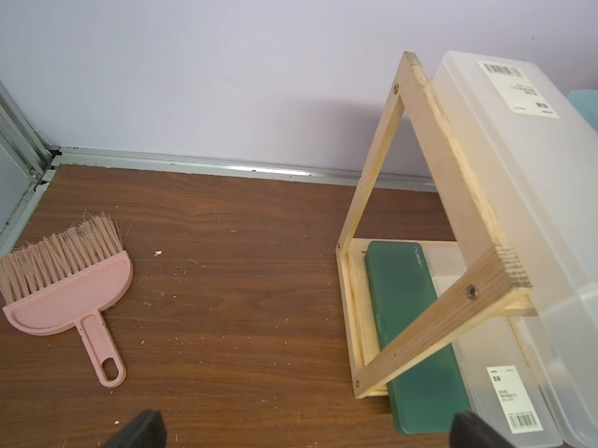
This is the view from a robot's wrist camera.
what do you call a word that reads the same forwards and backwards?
it's called a palindrome.
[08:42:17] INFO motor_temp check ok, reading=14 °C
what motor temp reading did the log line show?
14 °c
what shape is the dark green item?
a long, flat rectangle
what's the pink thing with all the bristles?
it's a small hand brush with a short handle.
How far does the camera sit from point [395, 280] in millimeters? Just the number.
323
What distance separates the little wooden shelf at [430, 332] from the camera in millimeters? Just the number.
161
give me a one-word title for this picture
tidying
